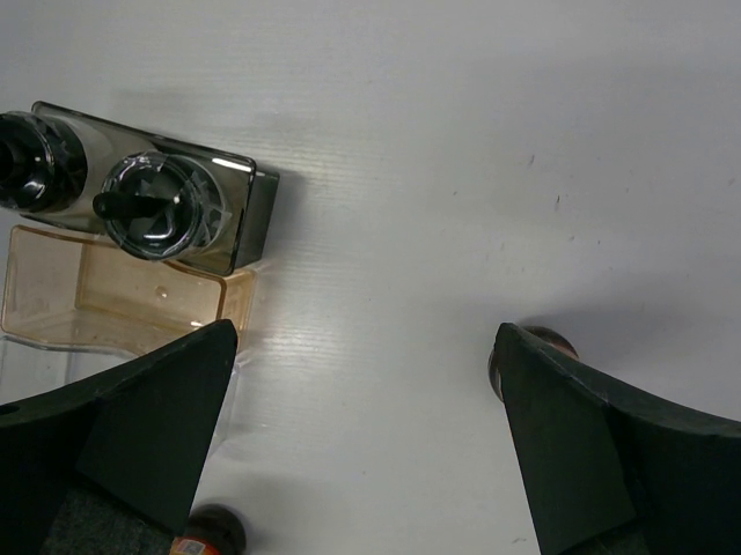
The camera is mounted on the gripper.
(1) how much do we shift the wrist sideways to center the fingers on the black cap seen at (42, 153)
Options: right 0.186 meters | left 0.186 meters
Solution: left 0.186 meters
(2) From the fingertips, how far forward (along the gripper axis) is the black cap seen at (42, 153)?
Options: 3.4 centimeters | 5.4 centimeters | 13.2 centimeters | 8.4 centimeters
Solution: 13.2 centimeters
